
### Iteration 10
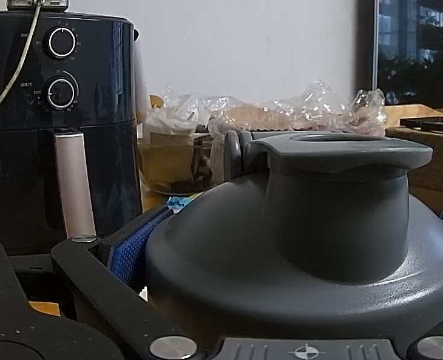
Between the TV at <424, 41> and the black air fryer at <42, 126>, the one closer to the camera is the black air fryer.
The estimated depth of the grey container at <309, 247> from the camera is 9.0 centimeters.
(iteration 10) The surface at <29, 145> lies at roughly 48.8 centimeters from the camera.

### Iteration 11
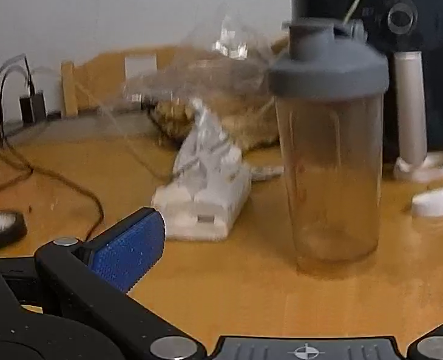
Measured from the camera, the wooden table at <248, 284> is 39.3 centimeters away.
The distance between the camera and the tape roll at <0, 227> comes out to 50.5 centimeters.
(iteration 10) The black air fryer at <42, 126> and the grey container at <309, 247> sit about 46.7 centimeters from each other.
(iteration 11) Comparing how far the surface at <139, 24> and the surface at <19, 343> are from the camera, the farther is the surface at <139, 24>.
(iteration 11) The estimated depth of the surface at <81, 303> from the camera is 8.5 centimeters.
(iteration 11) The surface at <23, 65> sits 107.5 centimeters from the camera.
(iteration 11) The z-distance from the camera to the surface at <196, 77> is 82.2 centimeters.
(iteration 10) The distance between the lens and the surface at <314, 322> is 8.8 centimeters.
